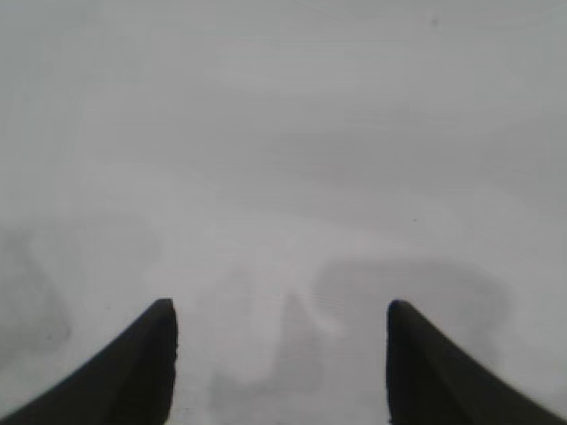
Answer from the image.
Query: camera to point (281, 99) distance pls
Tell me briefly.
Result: The camera sees point (281, 99) at a depth of 307 millimeters.
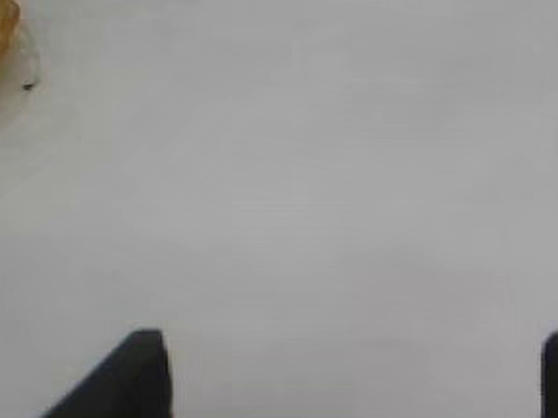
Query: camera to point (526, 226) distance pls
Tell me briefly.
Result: The camera sees point (526, 226) at a depth of 412 millimeters.
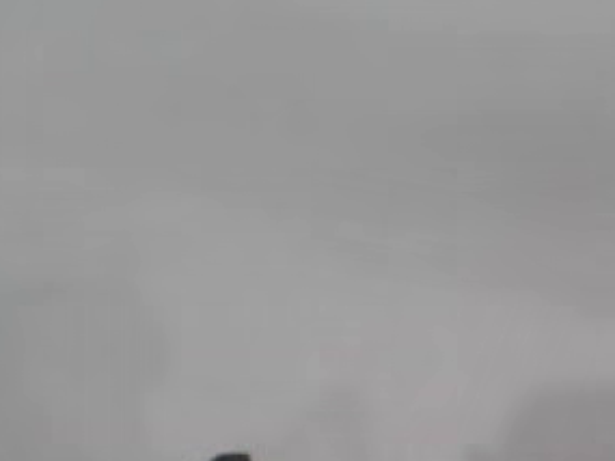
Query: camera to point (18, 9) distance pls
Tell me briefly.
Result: The camera sees point (18, 9) at a depth of 367 millimeters.
